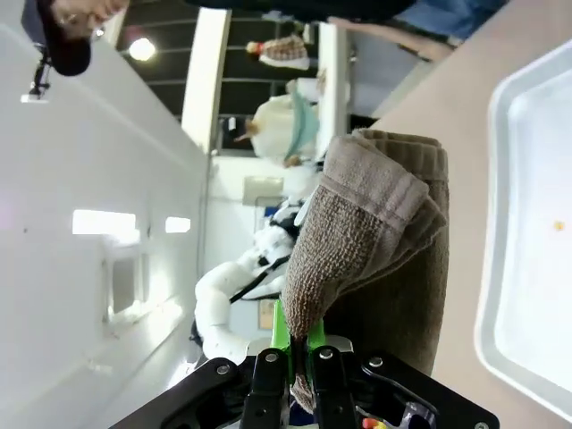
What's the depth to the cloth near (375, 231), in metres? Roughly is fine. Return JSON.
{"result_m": 0.11}
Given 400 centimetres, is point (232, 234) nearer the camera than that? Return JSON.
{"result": false}
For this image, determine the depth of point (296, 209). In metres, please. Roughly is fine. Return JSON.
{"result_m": 1.16}
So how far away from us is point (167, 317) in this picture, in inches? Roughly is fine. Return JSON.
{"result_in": 154}
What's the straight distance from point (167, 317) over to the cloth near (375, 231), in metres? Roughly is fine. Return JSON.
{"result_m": 4.30}
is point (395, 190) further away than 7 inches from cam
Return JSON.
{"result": false}
